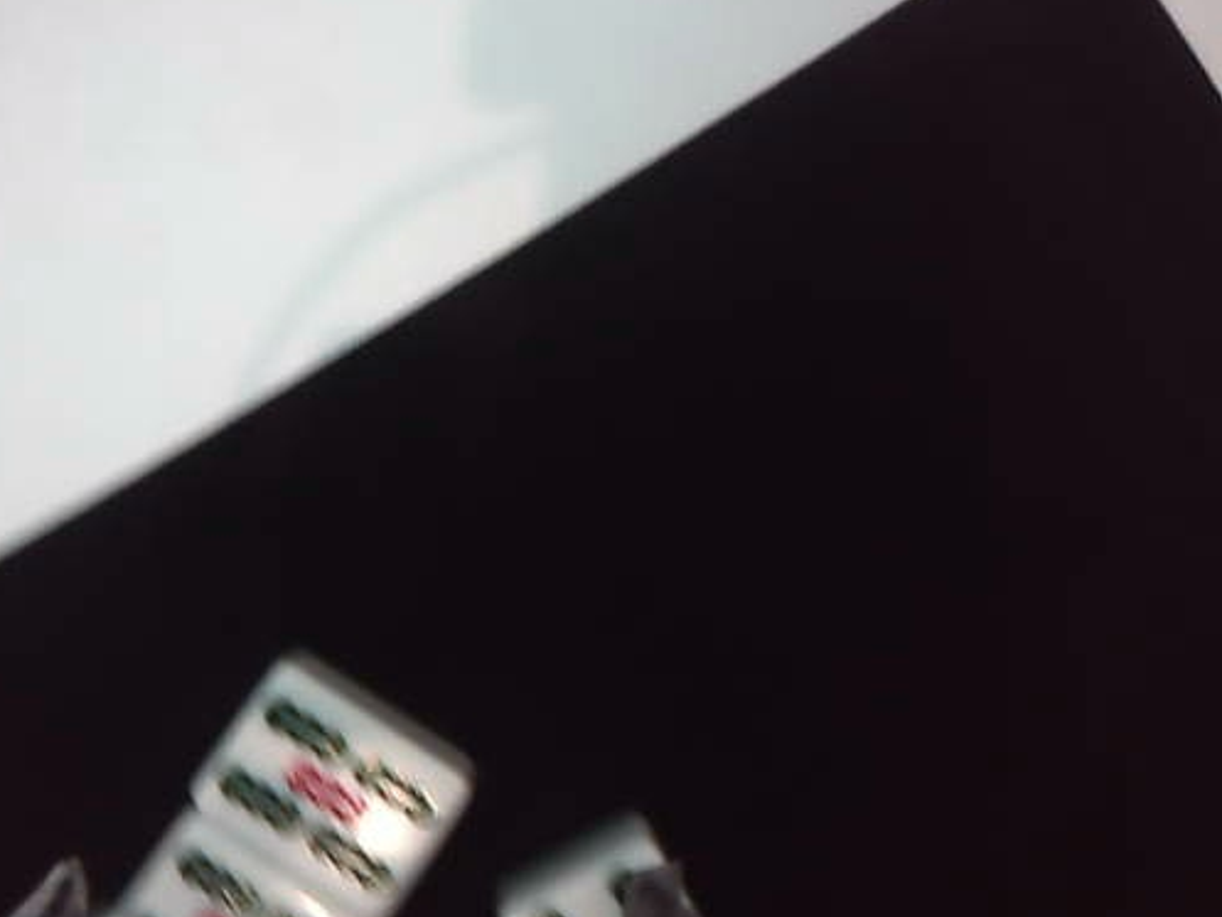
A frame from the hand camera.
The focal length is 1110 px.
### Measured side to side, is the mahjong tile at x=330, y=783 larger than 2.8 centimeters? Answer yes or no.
yes

